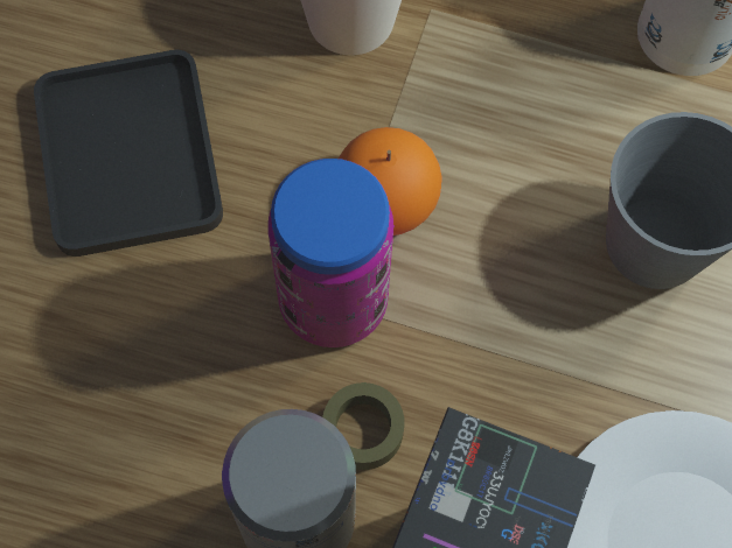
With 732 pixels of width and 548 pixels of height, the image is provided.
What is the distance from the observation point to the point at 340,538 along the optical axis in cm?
69.2

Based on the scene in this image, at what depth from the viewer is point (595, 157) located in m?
0.841

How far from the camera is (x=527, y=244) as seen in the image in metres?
0.819

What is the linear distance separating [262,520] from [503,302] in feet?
0.788

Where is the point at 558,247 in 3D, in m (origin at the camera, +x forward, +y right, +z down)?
(0.818, 0.120, -0.016)

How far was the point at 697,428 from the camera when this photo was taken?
763 mm

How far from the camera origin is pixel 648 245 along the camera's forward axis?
28.77 inches

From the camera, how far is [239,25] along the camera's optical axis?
874mm

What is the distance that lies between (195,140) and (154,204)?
5.1cm

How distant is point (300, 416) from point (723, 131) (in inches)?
11.80

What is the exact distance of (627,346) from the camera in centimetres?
79.5

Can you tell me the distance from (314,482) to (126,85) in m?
0.337

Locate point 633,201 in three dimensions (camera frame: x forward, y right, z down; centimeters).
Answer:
(82.2, 16.7, -4.6)

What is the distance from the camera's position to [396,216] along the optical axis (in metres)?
0.776

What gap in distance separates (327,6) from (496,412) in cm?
26.7

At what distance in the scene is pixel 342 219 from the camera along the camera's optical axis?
67.8cm

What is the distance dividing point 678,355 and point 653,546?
0.387 ft

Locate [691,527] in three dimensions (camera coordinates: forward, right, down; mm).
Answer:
(753, 186, 145)
